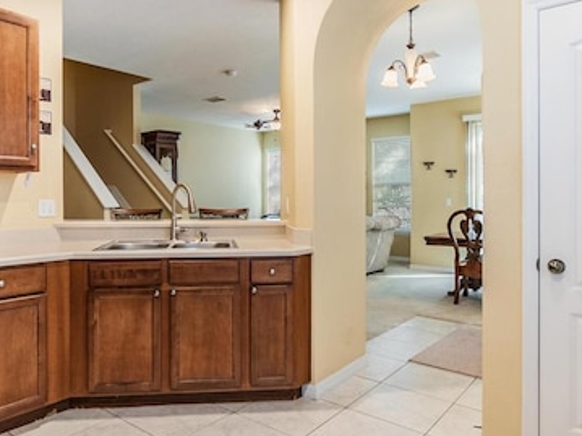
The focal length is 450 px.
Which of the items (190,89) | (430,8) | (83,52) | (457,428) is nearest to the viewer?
(457,428)

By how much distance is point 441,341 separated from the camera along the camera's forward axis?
12.8 feet

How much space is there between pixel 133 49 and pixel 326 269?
3307 mm

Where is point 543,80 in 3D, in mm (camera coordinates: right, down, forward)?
(1066, -587, 1978)

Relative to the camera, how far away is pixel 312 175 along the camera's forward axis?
9.13 feet

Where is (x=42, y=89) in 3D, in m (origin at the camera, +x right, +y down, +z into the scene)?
(-1.66, -0.85, 2.86)

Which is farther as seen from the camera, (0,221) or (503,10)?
(0,221)

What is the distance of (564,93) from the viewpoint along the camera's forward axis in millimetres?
1939

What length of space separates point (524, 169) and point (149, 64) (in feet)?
14.4

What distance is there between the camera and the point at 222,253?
256 centimetres

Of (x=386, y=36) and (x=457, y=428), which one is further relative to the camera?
(x=386, y=36)

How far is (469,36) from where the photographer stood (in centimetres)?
462

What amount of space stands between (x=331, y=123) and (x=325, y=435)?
183 centimetres

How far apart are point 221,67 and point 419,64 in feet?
7.88

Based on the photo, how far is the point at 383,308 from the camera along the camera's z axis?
500 cm

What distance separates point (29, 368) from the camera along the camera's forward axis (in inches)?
90.4

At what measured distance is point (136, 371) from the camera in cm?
253

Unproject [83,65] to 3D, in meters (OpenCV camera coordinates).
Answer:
(-3.16, -2.31, 6.54)

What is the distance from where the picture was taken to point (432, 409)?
2.66 meters

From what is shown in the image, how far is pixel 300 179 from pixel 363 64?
105cm

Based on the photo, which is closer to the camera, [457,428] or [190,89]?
[457,428]

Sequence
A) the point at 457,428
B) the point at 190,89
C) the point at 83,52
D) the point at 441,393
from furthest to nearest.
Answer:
the point at 190,89 > the point at 83,52 > the point at 441,393 > the point at 457,428

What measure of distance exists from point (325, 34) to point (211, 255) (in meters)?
1.52
